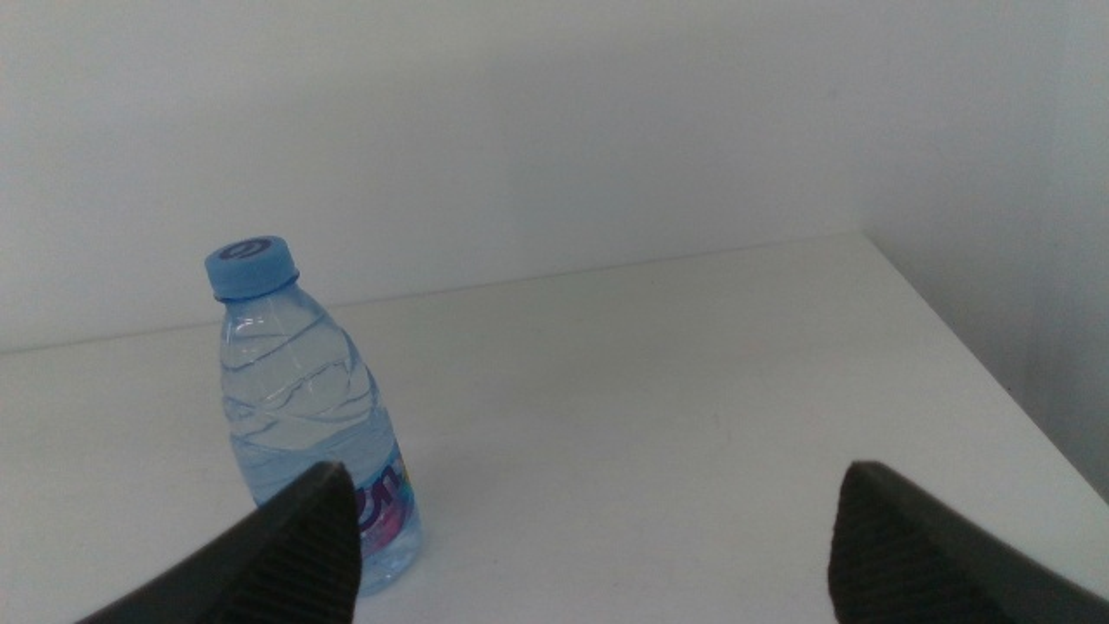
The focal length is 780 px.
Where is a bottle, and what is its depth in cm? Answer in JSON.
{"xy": [305, 413], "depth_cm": 31.6}
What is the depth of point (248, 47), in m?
0.56
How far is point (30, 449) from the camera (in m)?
0.52
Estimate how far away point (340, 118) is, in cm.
58.4
